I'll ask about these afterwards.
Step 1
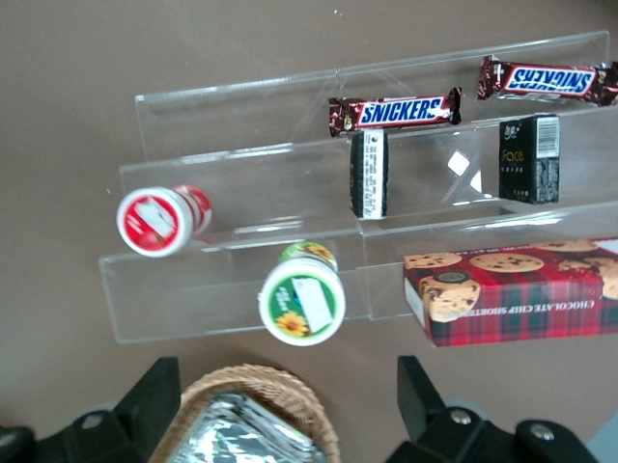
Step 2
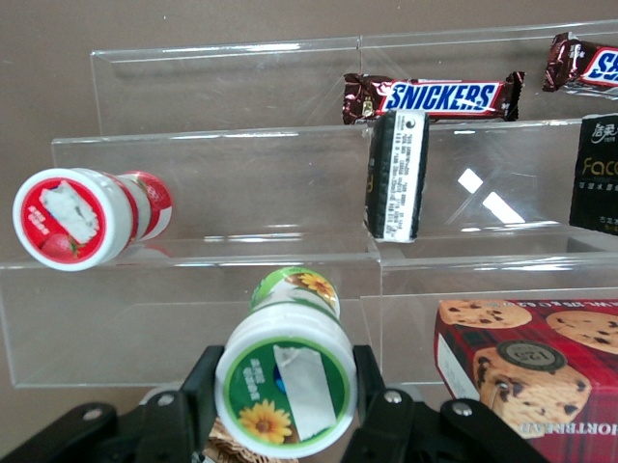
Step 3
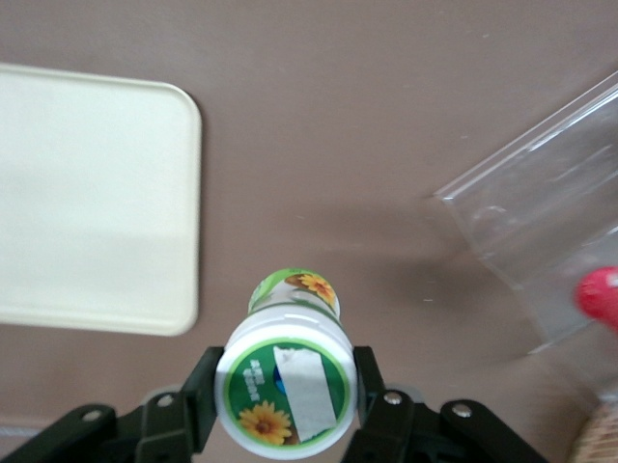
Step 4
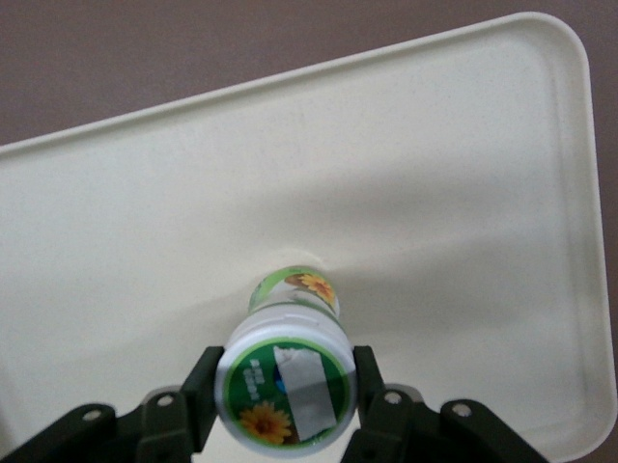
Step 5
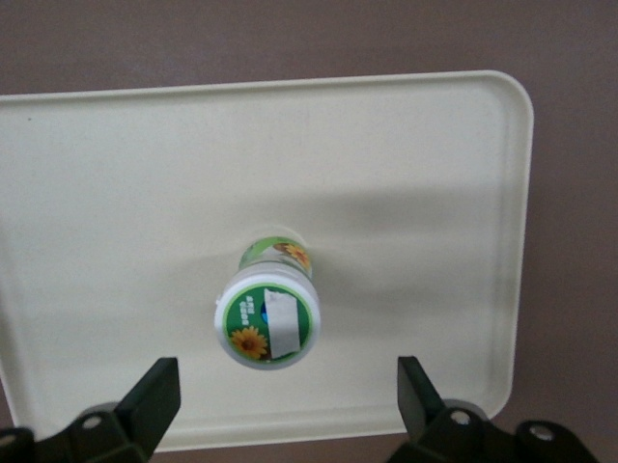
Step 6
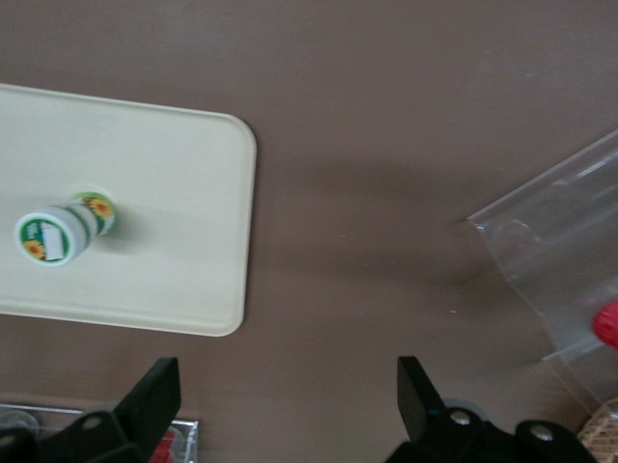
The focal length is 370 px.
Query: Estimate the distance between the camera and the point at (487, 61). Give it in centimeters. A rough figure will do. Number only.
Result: 37
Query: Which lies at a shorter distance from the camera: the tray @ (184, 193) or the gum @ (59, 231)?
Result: gum
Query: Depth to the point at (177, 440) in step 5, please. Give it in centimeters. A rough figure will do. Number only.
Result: 29
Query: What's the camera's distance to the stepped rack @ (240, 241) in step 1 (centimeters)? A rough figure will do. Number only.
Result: 32
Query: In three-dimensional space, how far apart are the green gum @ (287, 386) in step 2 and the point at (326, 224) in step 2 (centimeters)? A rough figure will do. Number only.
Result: 17
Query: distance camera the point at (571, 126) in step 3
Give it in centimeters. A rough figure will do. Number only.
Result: 38
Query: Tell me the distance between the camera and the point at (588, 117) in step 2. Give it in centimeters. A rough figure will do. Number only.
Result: 25
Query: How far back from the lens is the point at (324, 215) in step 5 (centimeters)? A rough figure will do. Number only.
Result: 26
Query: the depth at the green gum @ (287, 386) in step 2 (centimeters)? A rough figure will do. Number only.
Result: 13
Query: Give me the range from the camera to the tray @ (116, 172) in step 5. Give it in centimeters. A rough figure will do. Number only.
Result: 25
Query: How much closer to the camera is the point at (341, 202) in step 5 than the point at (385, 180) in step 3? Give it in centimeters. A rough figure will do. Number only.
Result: 13
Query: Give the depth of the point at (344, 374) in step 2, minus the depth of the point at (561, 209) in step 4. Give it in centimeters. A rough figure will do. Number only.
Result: -9
